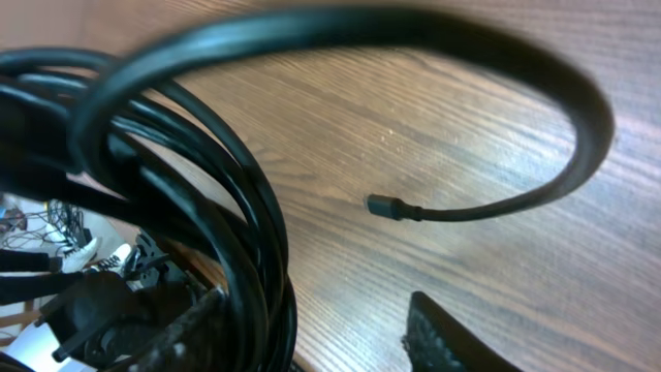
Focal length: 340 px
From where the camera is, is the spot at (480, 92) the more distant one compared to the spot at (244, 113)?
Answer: no
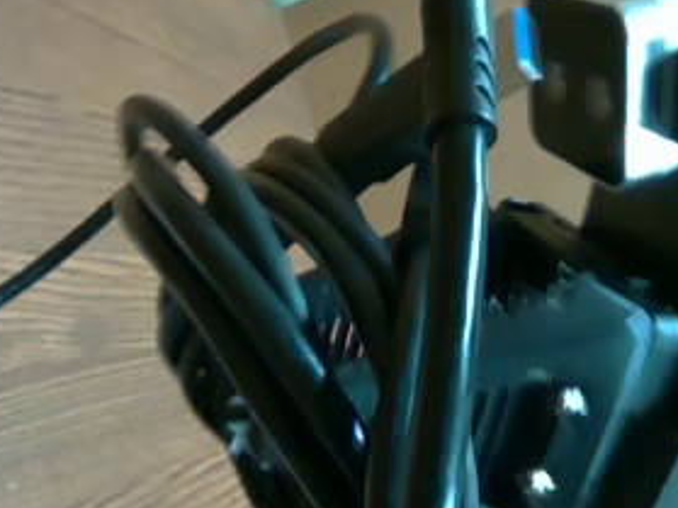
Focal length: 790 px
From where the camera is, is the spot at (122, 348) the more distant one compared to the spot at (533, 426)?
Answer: yes
